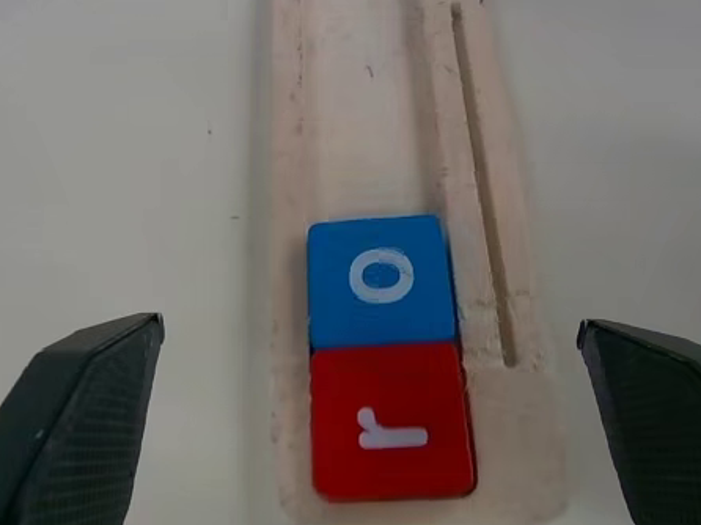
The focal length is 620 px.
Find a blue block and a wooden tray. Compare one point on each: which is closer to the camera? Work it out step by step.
Blue block: at (379, 272), depth ≈ 14.8 cm
Wooden tray: at (393, 117), depth ≈ 18.5 cm
Compare the depths: 14.8 < 18.5
Closer to the camera: blue block
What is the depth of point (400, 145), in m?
0.180
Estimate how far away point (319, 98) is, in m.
0.192
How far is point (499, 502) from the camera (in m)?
0.132
